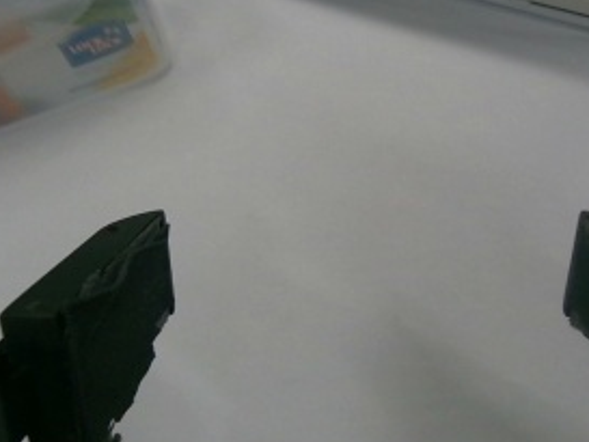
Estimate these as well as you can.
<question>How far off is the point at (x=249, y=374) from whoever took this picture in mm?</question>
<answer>~147 millimetres</answer>
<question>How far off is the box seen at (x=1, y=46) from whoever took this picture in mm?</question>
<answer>~208 millimetres</answer>
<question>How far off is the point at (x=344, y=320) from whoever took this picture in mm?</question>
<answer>~150 millimetres</answer>
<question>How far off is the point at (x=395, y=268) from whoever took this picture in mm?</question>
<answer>~157 millimetres</answer>
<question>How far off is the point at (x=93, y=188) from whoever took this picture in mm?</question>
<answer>~203 millimetres</answer>
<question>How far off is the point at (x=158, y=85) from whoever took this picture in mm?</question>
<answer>~235 millimetres</answer>
